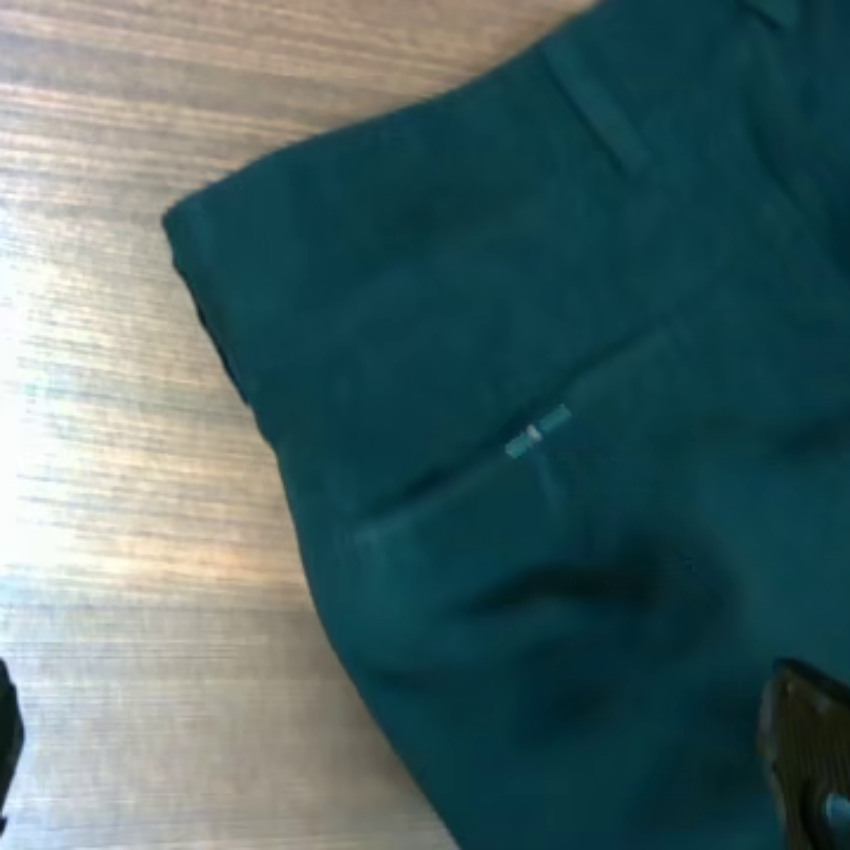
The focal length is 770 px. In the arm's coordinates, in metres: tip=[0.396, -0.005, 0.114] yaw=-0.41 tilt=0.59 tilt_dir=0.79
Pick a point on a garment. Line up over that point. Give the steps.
Garment: at (674, 315)
Spot straight below the gripper: (287, 581)
Error right in the image ≈ 0.125 m
Error up in the image ≈ 0.085 m
Image right, in the arm's axes = (cos(yaw), sin(yaw)) = (cos(-0.41), sin(-0.41)) = (0.917, -0.399)
Image up, in the arm's axes = (-sin(yaw), cos(yaw)) = (0.399, 0.917)
Move = error right * image right + error up * image up = 0.125 * (0.917, -0.399) + 0.085 * (0.399, 0.917) = (0.149, 0.028) m
Target = tip + move = (0.396, -0.005) + (0.149, 0.028) = (0.545, 0.023) m
Distance to move = sqrt(0.149^2 + 0.028^2) = 0.152 m
Lined up to begin with (within 0.02 m)? 0.152 >= 0.02, so no
